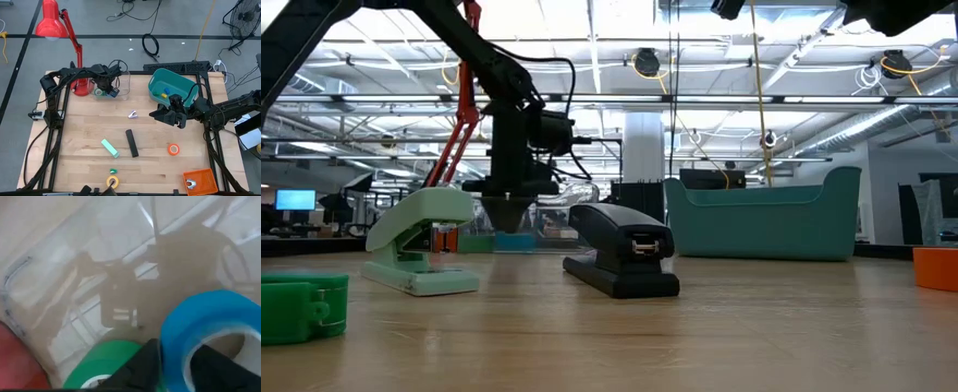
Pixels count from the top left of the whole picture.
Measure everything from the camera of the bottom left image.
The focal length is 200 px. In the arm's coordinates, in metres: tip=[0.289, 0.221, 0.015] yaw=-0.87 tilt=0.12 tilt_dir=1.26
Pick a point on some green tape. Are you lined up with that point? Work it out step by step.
Green tape: at (102, 367)
Going straight down, the gripper lands at: (171, 345)
Gap right in the image ~ -0.036 m
Gap up in the image ~ -0.008 m
Image right, in the arm's axes = (cos(yaw), sin(yaw)) = (cos(-0.87), sin(-0.87)) = (0.645, -0.764)
Image up, in the arm's axes = (-sin(yaw), cos(yaw)) = (0.764, 0.645)
Move = gap right * image right + gap up * image up = -0.036 * (0.645, -0.764) + (-0.008) * (0.764, 0.645) = (-0.029, 0.022) m
Goal = tip + move = (0.289, 0.221) + (-0.029, 0.022) = (0.260, 0.243) m
Distance to move = sqrt((-0.029)**2 + 0.022**2) = 0.036 m
Lined up (within 0.02 m)? 0.036 >= 0.02, so no
